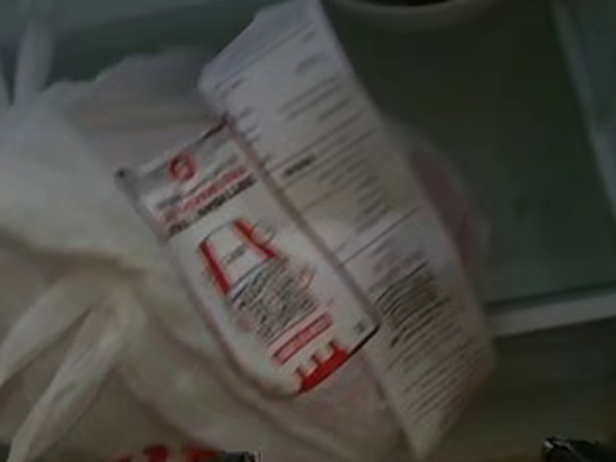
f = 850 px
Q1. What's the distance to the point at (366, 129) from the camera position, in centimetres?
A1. 31.0 cm

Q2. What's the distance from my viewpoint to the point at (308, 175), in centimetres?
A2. 31.5 cm

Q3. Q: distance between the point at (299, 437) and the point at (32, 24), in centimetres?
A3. 19.9 cm

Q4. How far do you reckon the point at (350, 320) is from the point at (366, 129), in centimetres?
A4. 7.2 cm

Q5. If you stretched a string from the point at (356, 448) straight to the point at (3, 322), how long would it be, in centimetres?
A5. 15.0 cm

